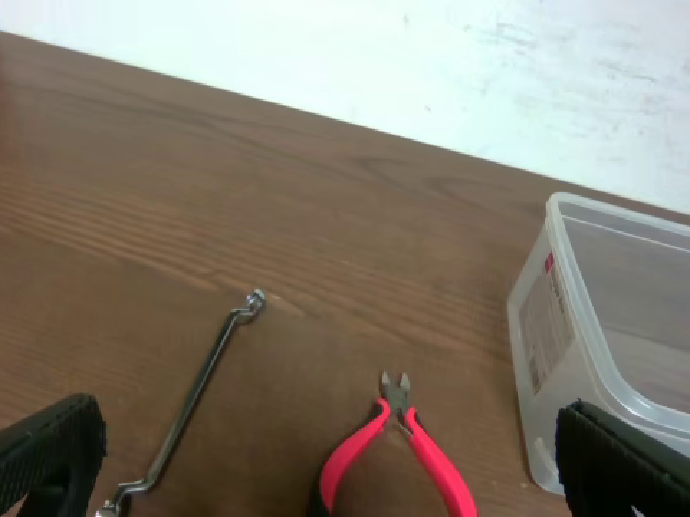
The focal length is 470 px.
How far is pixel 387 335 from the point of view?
0.332 m

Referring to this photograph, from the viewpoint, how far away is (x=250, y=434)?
0.254m

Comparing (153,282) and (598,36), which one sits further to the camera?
(598,36)

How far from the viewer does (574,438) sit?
0.090 metres

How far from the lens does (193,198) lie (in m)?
0.406

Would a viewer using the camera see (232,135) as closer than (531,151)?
Yes

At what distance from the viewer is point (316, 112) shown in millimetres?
580

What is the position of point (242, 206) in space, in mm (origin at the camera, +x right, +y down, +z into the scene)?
(-92, -47, 413)

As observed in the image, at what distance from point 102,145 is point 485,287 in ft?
1.238

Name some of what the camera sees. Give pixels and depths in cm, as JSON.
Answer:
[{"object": "thin metal wrench", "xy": [193, 397], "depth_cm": 26.3}]

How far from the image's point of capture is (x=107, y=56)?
0.579 meters

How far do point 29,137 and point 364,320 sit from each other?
0.359m

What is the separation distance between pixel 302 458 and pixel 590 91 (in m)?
0.494

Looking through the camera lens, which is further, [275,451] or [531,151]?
[531,151]

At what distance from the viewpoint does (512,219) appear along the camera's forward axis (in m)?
0.496

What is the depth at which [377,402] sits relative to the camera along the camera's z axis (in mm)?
281

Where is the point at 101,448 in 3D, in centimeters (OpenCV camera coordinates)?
(-5.2, 4.0, 9.6)

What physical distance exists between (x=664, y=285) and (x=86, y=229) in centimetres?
44.7
